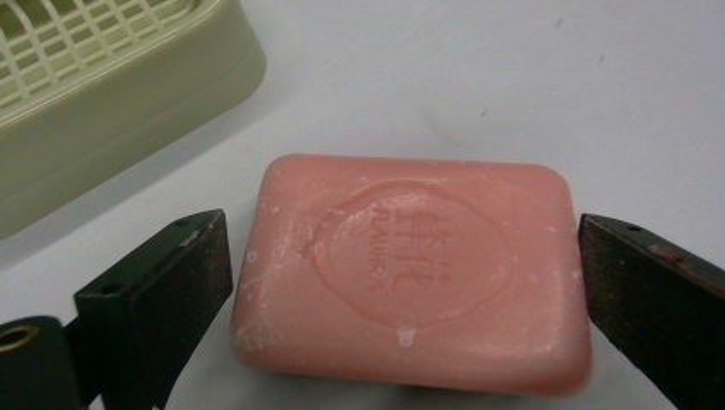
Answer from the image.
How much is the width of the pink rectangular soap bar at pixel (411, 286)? 68mm
